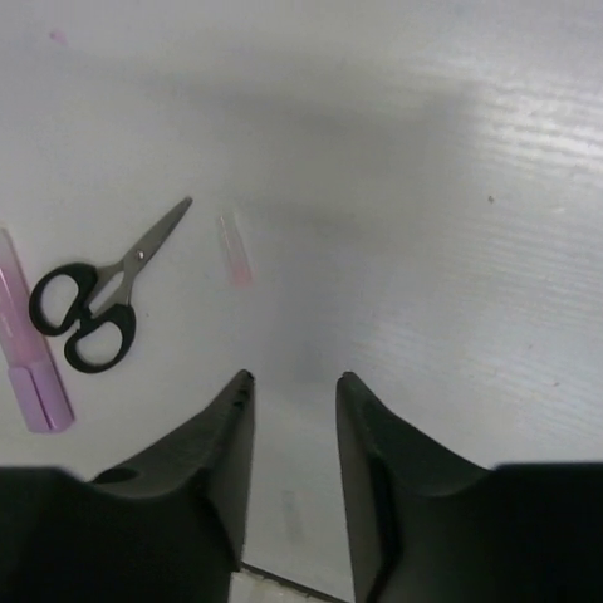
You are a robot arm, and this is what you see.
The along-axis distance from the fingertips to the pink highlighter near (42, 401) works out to 6.1 centimetres.
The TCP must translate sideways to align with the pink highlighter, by 14.2 centimetres left.
